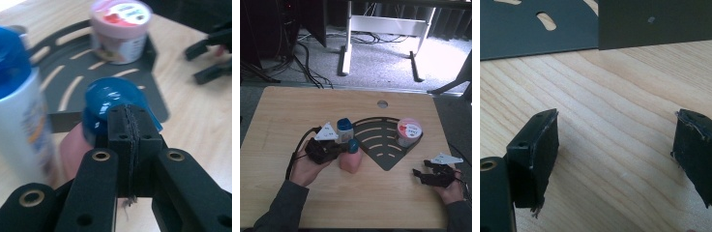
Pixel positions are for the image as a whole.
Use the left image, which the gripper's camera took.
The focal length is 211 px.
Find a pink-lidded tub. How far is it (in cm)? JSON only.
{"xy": [121, 29], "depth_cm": 30.4}
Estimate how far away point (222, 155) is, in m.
0.267
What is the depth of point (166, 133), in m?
0.281
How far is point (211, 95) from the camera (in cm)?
33.2
